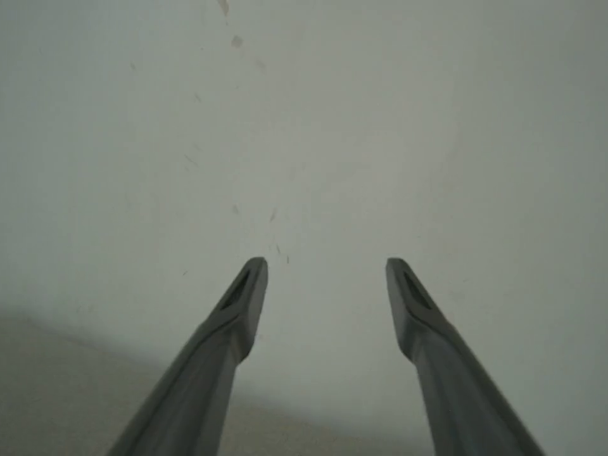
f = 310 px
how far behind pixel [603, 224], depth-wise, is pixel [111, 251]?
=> 20.5 cm.
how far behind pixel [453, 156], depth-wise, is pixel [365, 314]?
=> 8.5 cm.
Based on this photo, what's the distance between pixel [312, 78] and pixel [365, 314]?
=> 33.8 cm.
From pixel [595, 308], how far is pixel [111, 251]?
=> 73.8 cm.
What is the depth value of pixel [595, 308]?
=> 37.3 cm.
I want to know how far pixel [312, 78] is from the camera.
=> 40.0 cm.
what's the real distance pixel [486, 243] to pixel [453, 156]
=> 12.4 cm.
